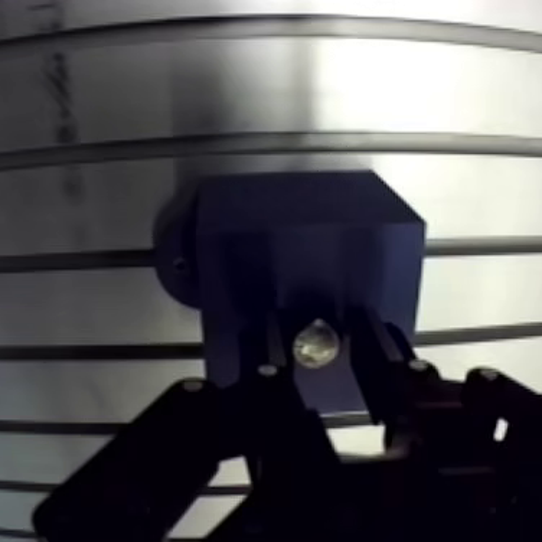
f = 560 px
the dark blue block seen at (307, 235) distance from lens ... 17.2 cm
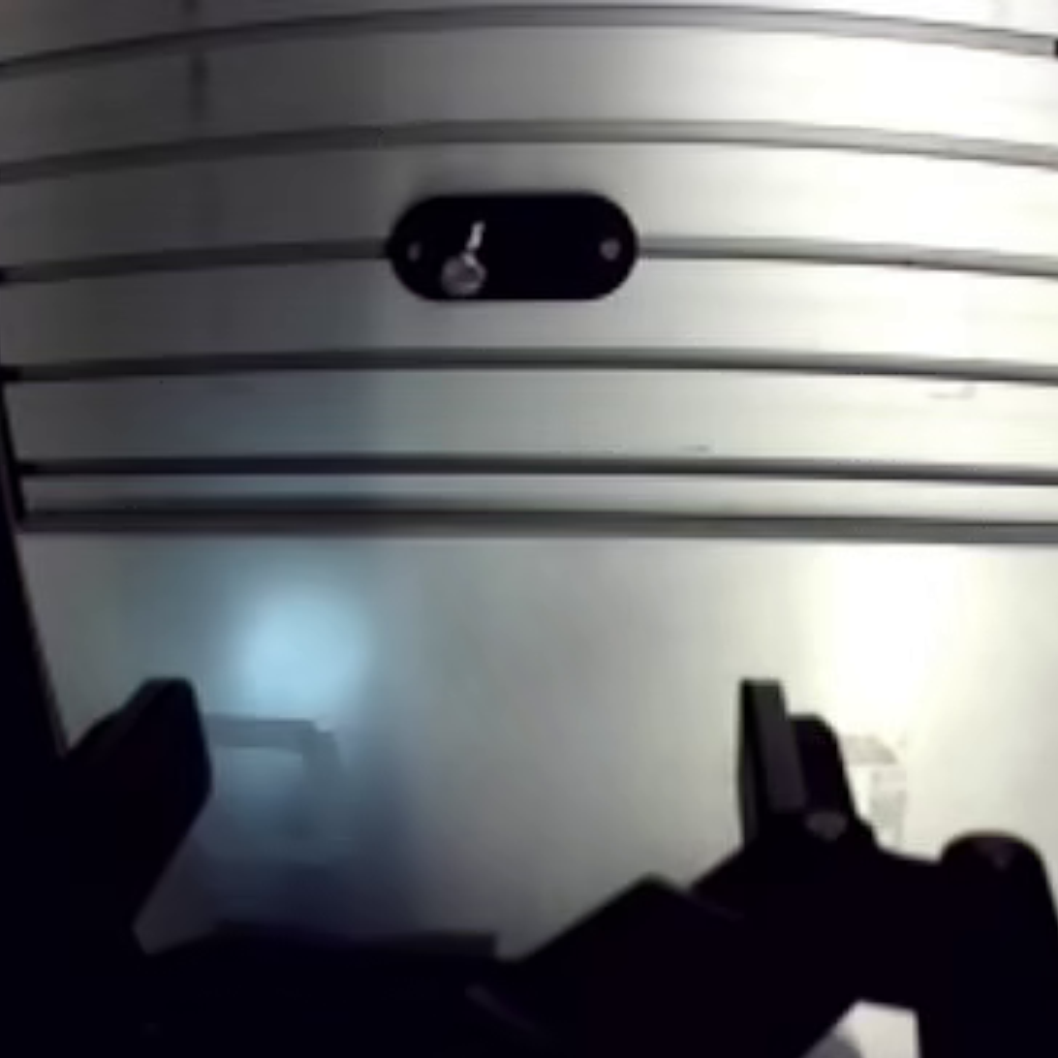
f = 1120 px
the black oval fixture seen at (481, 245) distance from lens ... 44.0 cm
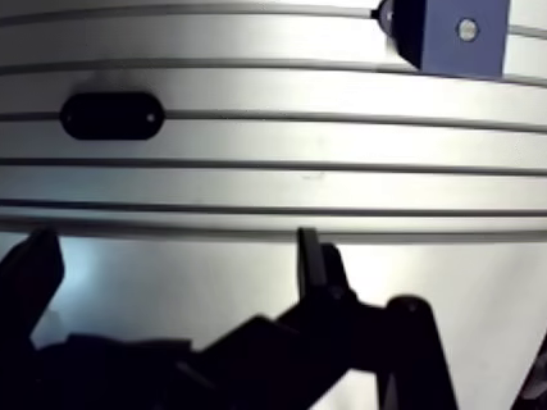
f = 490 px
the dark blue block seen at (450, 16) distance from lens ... 34.8 cm
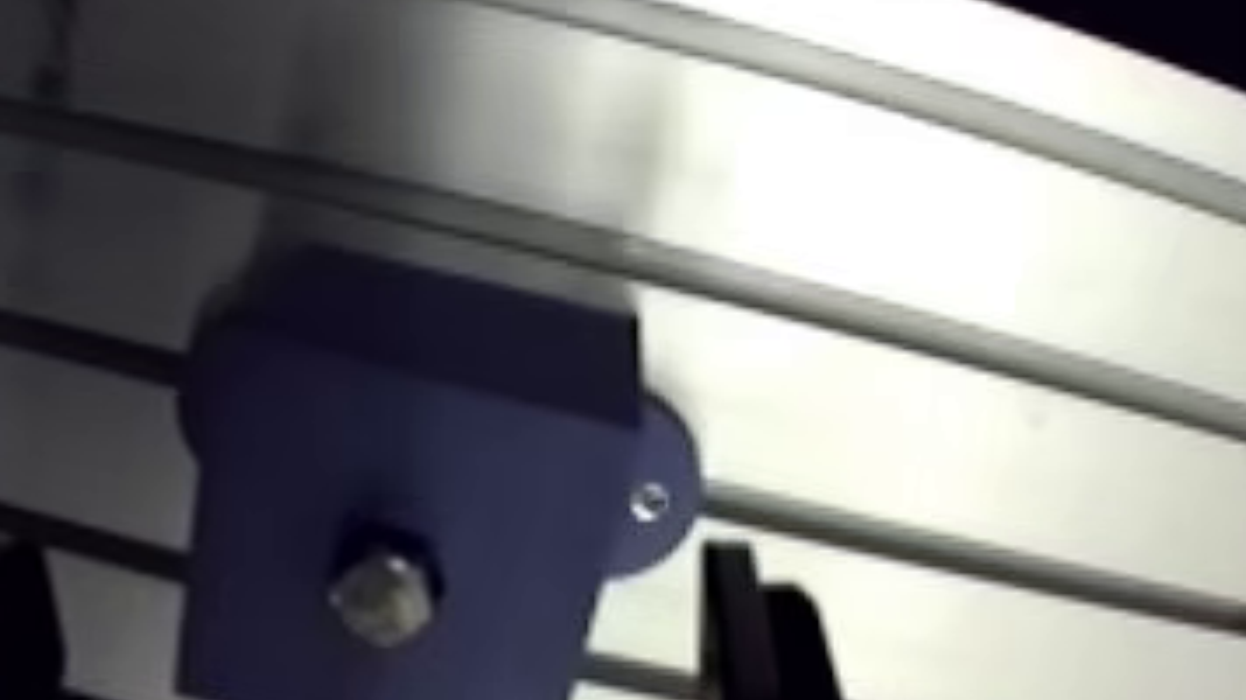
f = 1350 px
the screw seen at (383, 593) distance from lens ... 22.7 cm
